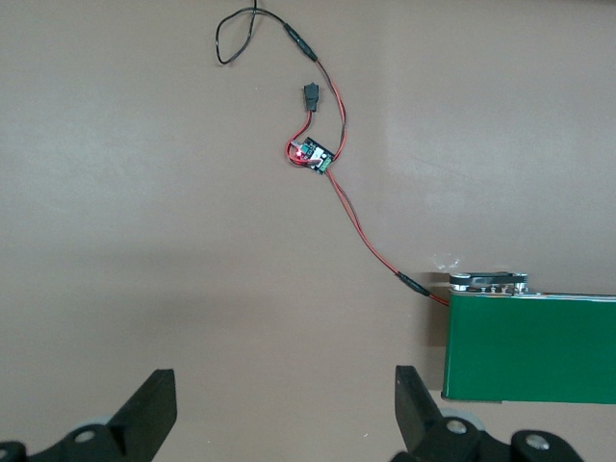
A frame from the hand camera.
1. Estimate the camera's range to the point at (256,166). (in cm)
56cm
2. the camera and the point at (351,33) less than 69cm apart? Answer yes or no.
Yes
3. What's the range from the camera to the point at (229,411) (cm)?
59cm
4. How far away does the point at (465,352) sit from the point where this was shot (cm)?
52cm
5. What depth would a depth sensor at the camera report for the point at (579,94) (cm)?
55cm
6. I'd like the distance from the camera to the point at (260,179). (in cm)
56cm
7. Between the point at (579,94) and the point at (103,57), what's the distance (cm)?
70cm
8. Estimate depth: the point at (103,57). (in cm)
54cm
